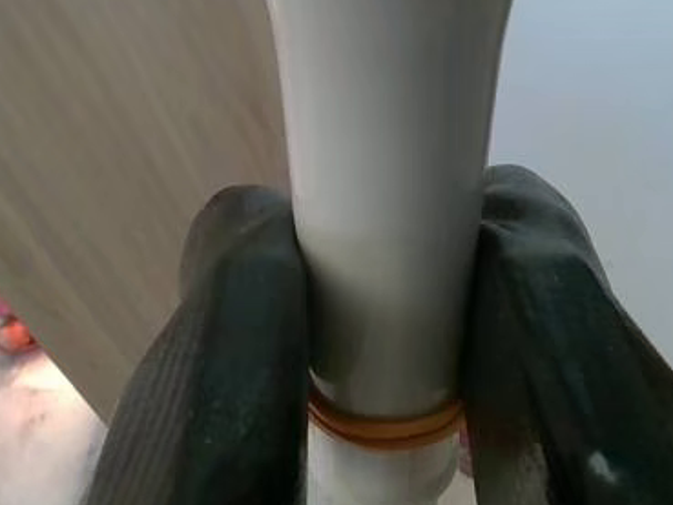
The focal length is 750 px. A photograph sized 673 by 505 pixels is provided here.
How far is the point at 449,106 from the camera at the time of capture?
69 mm

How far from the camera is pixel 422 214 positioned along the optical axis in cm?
7.5

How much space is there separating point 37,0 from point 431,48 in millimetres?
667

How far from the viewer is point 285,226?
0.081 metres

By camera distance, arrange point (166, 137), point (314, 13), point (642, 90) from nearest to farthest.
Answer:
point (314, 13) < point (642, 90) < point (166, 137)

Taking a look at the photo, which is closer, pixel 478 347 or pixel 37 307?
pixel 478 347

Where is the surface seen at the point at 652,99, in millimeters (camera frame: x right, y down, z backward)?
(213, -103, -495)

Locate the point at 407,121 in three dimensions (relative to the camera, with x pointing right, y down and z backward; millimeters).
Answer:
(7, -12, -69)

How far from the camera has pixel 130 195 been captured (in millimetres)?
774

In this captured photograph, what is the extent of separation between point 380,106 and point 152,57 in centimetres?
69.3

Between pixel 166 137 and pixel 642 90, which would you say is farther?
pixel 166 137

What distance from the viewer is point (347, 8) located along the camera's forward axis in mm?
62

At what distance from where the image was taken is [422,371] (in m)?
0.088

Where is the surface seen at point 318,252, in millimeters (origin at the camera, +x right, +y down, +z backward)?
(-2, 0, -80)

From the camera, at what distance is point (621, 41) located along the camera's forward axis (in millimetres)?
483

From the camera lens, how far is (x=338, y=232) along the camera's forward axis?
78 millimetres

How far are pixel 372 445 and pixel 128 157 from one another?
0.702 meters

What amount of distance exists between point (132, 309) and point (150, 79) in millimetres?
267

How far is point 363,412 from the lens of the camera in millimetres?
92

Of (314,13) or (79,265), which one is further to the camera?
(79,265)

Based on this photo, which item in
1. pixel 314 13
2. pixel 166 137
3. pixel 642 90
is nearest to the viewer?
pixel 314 13
